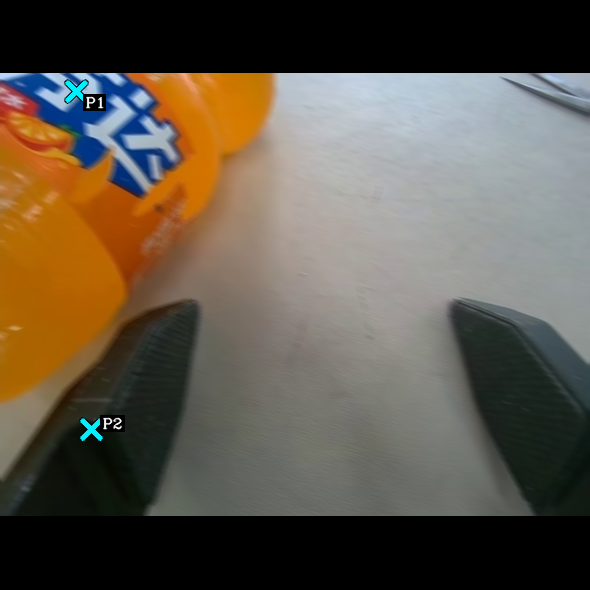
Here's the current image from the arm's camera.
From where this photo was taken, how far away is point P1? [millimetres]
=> 71
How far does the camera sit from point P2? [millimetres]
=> 55
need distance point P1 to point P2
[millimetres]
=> 64
